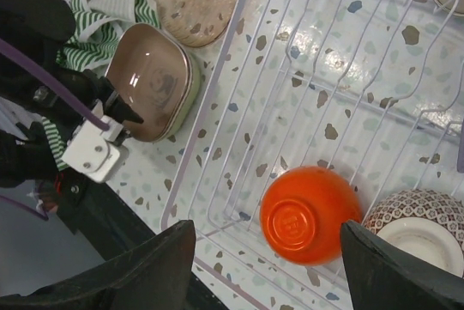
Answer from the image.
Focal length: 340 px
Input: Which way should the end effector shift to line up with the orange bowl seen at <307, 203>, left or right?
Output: Right
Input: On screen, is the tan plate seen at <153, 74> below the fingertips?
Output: No
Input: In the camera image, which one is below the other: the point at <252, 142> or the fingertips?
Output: The fingertips
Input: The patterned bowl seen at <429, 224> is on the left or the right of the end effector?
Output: Right
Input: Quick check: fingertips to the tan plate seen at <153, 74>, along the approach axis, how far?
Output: 14.3 inches
